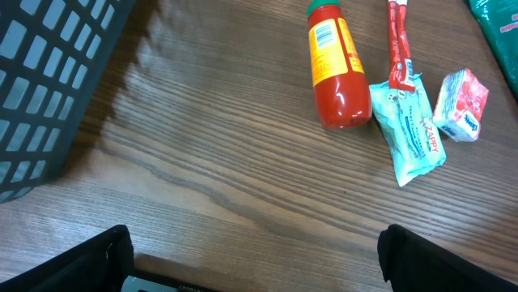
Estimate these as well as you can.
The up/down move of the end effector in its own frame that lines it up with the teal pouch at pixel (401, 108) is 2.4cm down.
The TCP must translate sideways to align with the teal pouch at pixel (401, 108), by 17.1cm to the right.
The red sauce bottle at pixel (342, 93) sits 22.8cm from the gripper's fingertips.
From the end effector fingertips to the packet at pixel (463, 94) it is 33.4cm.
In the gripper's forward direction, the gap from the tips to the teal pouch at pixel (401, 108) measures 23.0cm.
